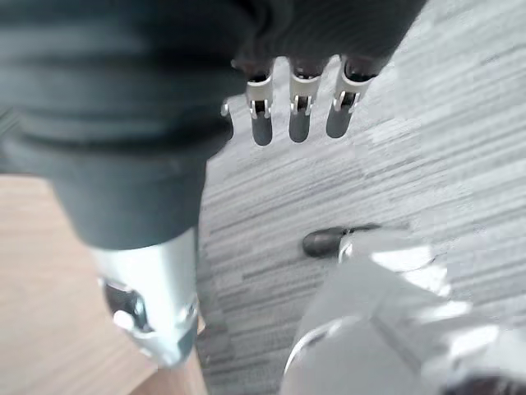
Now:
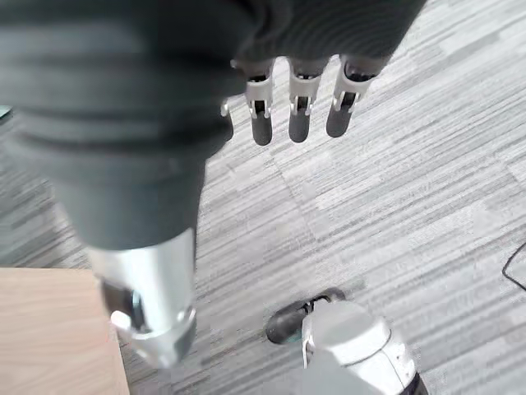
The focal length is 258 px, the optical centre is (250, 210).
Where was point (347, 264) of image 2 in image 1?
[394, 203]
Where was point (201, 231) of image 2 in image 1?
[244, 157]
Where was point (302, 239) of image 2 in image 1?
[349, 174]
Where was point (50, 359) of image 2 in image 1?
hidden
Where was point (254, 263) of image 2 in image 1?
[297, 194]
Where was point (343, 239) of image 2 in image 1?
[395, 177]
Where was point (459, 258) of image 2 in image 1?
[519, 207]
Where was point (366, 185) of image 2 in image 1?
[434, 118]
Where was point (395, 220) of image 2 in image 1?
[460, 160]
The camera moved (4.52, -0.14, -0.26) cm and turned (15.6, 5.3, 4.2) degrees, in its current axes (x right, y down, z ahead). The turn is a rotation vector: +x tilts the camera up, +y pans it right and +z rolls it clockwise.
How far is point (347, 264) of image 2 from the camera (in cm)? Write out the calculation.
In image 1: (394, 203)
Lens distortion: small
Without the rotation = (394, 203) rotated by (-15.6, -5.3, -4.2) degrees = (369, 264)
Shift in x = 369 - 347 = 22 px
Pixels from centre = 369 - 250 = 119 px
Depth = (focal length · move right - pixels from centre · move ahead) / shift = (258 · 4.52 - 119 · (-0.26)) / 22 = (1166.16 - (-30.94)) / 22 = 1197.1 / 22 = 54.4 cm
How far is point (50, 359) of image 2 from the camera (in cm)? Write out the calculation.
In image 1: hidden, so can't triangulate
Estimated depth ≈ 45.8 cm
